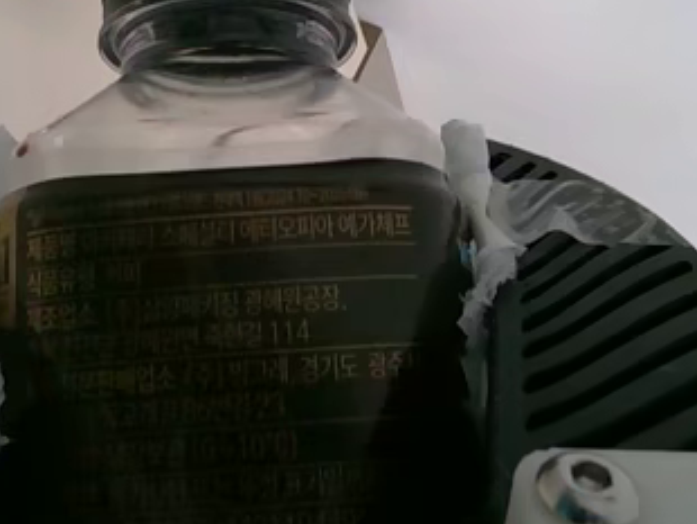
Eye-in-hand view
distance from camera to the bottle at (237, 392)? Round it.
Approx. 4 inches.
From where this photo was taken, how far away is the surface at (623, 219)? Round it.
Approx. 4 inches.
Could you estimate how far the surface at (207, 297) is from the camera? Round it.
Approx. 4 inches.
